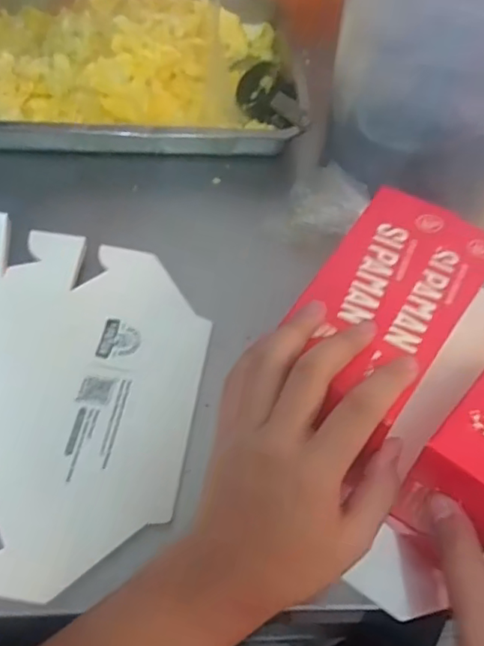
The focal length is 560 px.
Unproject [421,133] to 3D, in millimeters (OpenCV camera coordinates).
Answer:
(156, -165, 497)

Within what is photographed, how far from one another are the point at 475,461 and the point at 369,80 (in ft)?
1.148

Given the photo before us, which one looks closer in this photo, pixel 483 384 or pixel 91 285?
pixel 483 384

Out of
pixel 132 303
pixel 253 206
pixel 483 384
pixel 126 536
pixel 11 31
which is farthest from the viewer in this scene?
pixel 11 31

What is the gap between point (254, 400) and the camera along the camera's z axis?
0.320 metres

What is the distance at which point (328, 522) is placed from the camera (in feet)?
1.005

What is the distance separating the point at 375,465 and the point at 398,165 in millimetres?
300

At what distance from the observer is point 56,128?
0.559 m

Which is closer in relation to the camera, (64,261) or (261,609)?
(261,609)

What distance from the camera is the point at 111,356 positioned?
17.28 inches

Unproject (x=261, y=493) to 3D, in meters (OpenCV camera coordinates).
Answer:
(0.010, 0.090, 0.297)

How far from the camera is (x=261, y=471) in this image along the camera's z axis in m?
0.302

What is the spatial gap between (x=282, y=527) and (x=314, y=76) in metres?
0.583

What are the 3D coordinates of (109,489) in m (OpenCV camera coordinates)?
(-0.090, 0.113, 0.381)

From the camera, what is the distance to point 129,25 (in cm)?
58.3

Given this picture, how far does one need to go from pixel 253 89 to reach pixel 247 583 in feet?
1.736

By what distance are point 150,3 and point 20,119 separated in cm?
21.0

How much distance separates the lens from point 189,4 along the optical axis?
2.239 feet

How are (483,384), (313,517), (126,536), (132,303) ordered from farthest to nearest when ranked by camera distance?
(132,303) → (126,536) → (483,384) → (313,517)

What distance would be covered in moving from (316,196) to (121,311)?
21.1 centimetres

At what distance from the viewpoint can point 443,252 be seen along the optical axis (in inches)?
15.07

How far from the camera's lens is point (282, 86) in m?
0.600

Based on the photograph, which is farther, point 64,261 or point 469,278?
point 64,261
